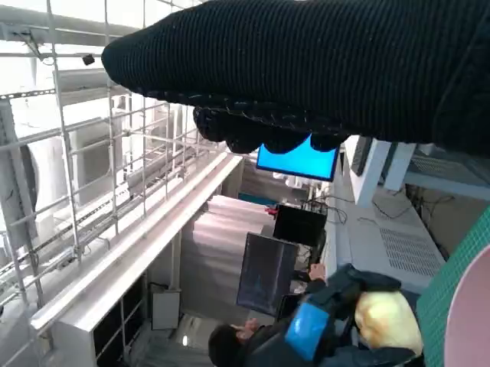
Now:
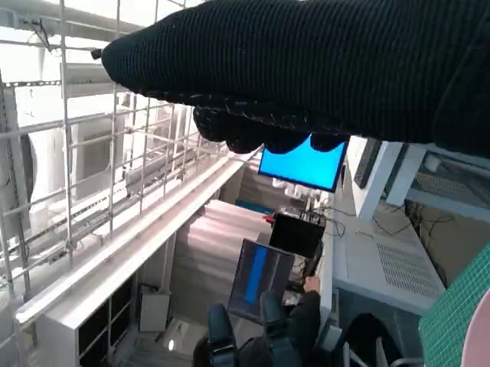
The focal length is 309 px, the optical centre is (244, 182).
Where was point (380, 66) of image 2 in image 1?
on the gripper
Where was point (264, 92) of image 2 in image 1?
on the gripper
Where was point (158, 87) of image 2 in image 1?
on the gripper
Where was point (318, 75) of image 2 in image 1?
on the gripper
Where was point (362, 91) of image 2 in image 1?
on the gripper
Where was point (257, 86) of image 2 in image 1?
on the gripper
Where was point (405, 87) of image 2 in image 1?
on the gripper
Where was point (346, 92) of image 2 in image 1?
on the gripper
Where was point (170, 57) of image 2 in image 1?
on the gripper
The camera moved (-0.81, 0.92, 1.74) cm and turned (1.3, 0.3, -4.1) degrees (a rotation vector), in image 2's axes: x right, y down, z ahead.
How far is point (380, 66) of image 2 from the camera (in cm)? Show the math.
In image 1: it moves with the camera, so can't triangulate
Depth by eye ≈ 5.5 cm
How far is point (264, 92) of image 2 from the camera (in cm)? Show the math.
In image 1: it moves with the camera, so can't triangulate
Depth by eye ≈ 6.4 cm
